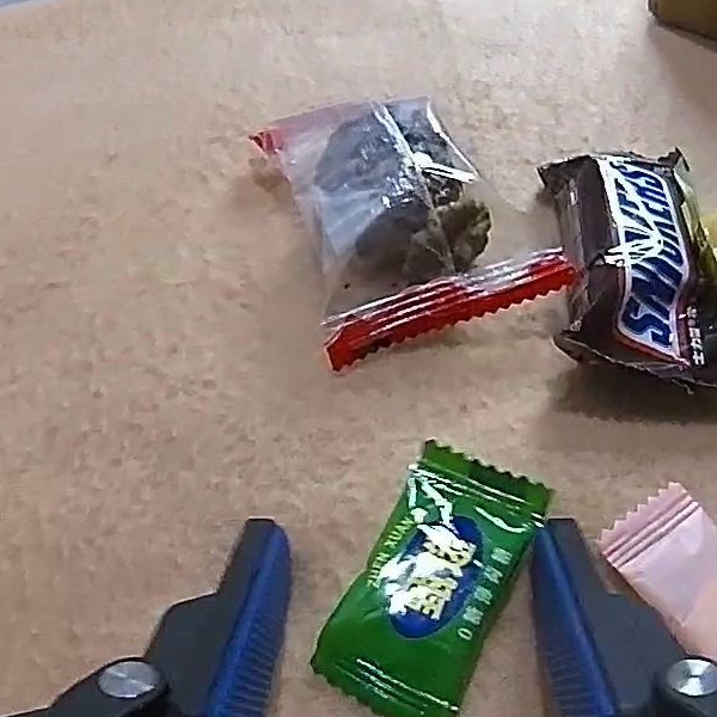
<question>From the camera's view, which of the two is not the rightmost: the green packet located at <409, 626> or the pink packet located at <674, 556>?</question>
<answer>the green packet</answer>
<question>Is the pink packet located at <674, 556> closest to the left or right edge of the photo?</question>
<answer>right</answer>
